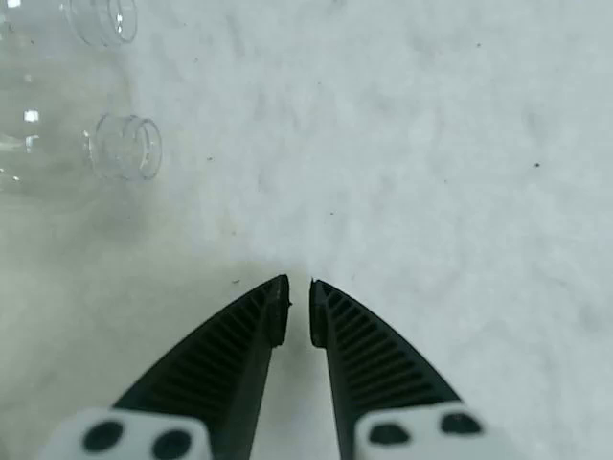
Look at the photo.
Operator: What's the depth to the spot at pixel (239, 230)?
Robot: Its depth is about 15.8 cm.
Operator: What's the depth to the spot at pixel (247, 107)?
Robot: Its depth is about 16.0 cm.
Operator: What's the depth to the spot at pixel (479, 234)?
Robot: Its depth is about 15.2 cm.
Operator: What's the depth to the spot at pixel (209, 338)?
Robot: Its depth is about 10.5 cm.
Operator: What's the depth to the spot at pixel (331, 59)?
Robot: Its depth is about 15.9 cm.
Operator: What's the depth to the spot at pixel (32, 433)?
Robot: Its depth is about 15.4 cm.
